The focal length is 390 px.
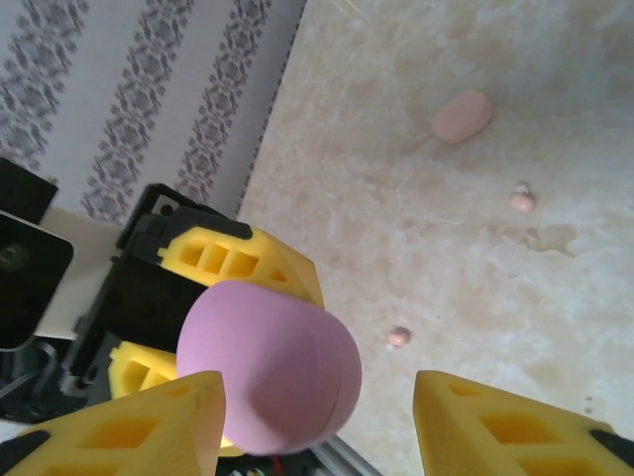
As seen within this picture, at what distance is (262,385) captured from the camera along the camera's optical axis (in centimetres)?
10.2

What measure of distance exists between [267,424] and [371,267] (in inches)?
15.08

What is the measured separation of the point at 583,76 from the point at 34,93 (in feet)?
2.214

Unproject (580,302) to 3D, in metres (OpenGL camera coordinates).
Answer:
(0.213, -0.049, -0.313)

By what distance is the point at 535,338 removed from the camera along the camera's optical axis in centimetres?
33.0

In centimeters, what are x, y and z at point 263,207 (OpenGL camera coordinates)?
(-9.3, 5.9, -67.0)

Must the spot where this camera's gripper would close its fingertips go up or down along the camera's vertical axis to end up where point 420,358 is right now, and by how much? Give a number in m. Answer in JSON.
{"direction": "down", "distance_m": 0.085}

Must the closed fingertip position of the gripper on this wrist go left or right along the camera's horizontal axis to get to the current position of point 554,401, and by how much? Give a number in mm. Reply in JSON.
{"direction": "right", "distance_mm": 191}

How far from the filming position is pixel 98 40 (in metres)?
0.581

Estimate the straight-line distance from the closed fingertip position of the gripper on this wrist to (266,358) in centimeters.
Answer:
1.8

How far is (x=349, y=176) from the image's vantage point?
536 millimetres

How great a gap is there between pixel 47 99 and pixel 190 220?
56.8 cm

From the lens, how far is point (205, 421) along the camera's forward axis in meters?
0.080

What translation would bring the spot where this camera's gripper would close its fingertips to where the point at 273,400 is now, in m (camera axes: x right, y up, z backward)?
(-0.012, -0.005, -0.006)

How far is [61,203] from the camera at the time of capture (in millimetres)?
598

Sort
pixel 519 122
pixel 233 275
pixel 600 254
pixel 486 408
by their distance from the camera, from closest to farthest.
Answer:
pixel 486 408 < pixel 233 275 < pixel 600 254 < pixel 519 122

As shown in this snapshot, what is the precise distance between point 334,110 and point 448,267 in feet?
1.025

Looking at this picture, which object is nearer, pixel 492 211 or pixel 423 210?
pixel 492 211

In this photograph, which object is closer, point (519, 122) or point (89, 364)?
point (89, 364)

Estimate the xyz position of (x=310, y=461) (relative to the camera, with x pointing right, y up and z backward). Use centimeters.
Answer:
(-0.8, -26.7, -47.1)

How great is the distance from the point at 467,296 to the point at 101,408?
1.189 feet

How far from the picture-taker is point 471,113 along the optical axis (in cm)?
39.3

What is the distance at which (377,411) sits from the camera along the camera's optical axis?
0.424 metres

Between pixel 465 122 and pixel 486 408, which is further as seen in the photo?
pixel 465 122

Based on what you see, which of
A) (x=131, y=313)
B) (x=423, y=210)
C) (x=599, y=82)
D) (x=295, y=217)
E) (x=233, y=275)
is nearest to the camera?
(x=233, y=275)

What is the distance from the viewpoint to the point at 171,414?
6.9cm

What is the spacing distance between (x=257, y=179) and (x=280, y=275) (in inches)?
23.27
